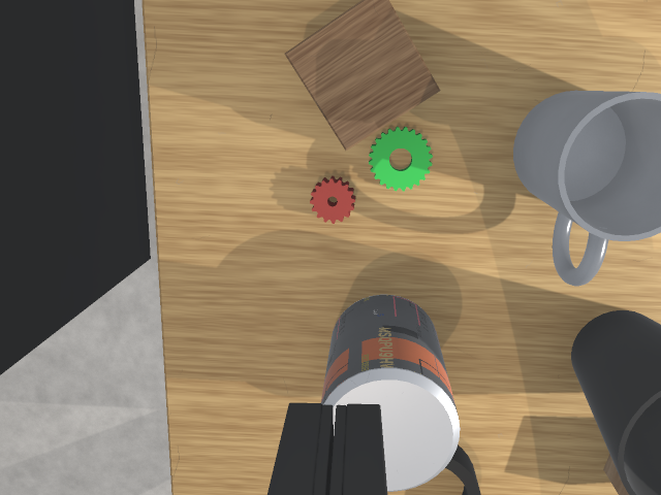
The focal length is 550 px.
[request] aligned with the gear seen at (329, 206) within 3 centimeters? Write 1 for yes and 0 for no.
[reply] 0
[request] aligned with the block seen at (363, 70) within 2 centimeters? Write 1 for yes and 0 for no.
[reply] 0
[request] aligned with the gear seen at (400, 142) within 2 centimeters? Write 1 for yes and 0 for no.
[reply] 0
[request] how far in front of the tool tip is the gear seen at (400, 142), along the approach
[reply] Roughly 23.9 centimeters ahead of the tips.
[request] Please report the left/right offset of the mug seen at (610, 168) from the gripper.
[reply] Best guess: 15.9 centimeters right.
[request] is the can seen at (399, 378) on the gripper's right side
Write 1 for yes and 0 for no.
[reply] 1
